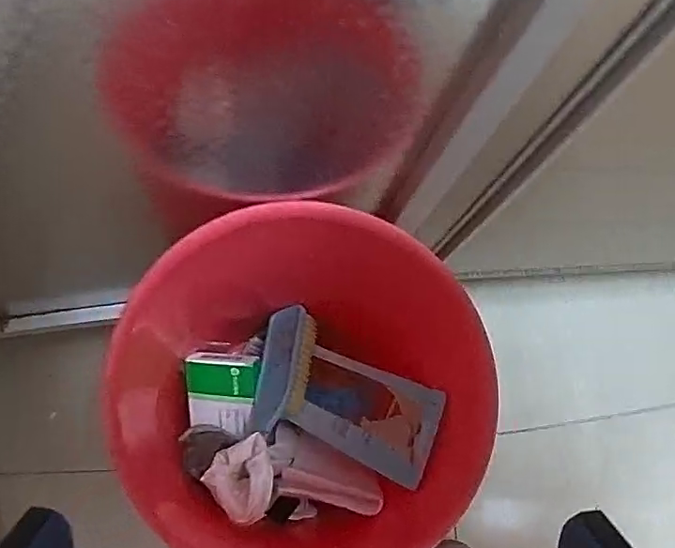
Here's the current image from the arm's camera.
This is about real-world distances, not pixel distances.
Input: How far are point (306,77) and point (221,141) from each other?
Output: 54 mm
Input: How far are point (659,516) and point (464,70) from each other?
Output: 543 mm
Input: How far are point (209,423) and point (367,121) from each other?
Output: 230 mm
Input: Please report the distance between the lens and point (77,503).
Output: 415 mm
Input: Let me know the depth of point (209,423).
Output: 369 mm
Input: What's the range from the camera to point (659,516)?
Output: 514 mm
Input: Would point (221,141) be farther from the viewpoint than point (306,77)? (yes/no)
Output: yes
